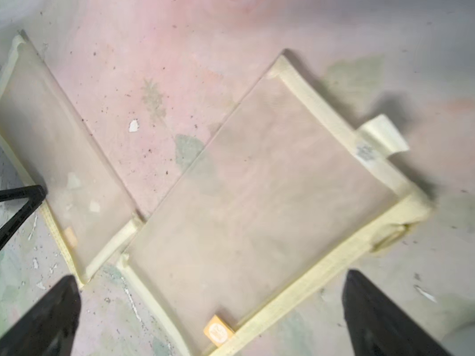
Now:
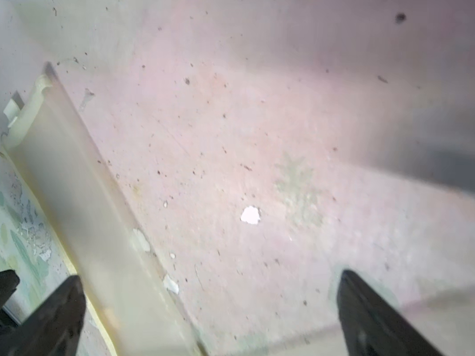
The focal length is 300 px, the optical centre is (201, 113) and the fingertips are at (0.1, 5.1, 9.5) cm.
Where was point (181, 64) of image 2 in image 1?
[91, 45]
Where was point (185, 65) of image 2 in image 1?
[93, 45]
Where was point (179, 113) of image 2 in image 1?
[92, 75]
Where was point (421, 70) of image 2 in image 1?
[186, 18]
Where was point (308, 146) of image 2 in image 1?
[153, 71]
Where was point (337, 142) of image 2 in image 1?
[164, 64]
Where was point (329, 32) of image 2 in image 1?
[152, 10]
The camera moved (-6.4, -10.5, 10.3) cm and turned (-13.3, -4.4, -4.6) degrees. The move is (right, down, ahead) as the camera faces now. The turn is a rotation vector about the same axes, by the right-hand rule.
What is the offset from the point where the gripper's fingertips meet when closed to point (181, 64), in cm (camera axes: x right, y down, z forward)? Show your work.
In image 1: (91, 45)
Lens distortion: small
With the camera's turn undone = (91, 45) rotated by (13.3, 4.4, 4.6) degrees = (117, -39)
Disparity in y = -39 - 64 = -103 px
Pixels from centre = -39 - 113 = -152 px
Depth = (focal length * move down - pixels from centre * move ahead) / disparity = (300 * (-10.5) - (-152) * 10.3) / (-103) = (-3150 - (-1565.6)) / (-103) = -1584.4 / (-103) = 15.4 cm
Right of the camera ~ -1.0 cm
Down from the camera ~ -2.3 cm
From the fingertips = (right, down, depth) - fingertips = (-1.0, -2.3, 15.4) - (0.1, 5.1, 9.5) = (-1.1, -7.4, 5.9) cm
Between the fingers? no
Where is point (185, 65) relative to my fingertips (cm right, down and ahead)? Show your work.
In image 1: (93, 45)
Lens distortion: small
With the camera's turn undone = (93, 45) rotated by (13.3, 4.4, 4.6) degrees = (119, -39)
Disparity in y = -39 - 65 = -104 px
Pixels from centre = -39 - 113 = -152 px
Depth = (focal length * move down - pixels from centre * move ahead) / disparity = (300 * (-10.5) - (-152) * 10.3) / (-104) = (-3150 - (-1565.6)) / (-104) = -1584.4 / (-104) = 15.2 cm
Right of the camera ~ -0.8 cm
Down from the camera ~ -2.2 cm
From the fingertips = (right, down, depth) - fingertips = (-0.8, -2.2, 15.2) - (0.1, 5.1, 9.5) = (-0.9, -7.3, 5.7) cm
Between the fingers? no
